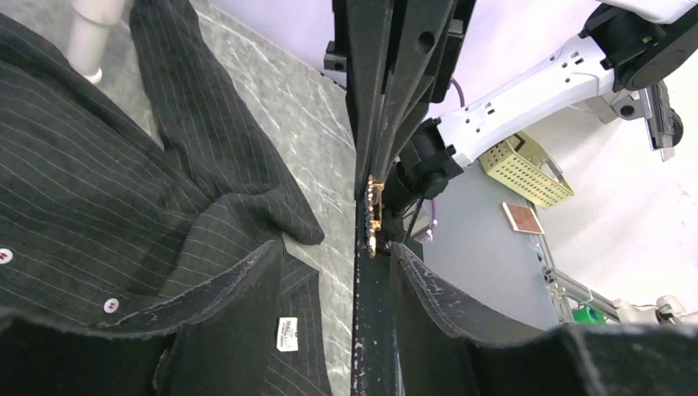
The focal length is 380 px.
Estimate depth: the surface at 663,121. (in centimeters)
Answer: 62.2 cm.
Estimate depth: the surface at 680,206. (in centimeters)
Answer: 128.6 cm.
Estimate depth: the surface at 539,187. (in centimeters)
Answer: 95.2 cm.
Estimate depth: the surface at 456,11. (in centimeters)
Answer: 20.2 cm.
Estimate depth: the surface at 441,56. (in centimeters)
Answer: 20.3 cm.
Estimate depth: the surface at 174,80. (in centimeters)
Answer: 46.8 cm.
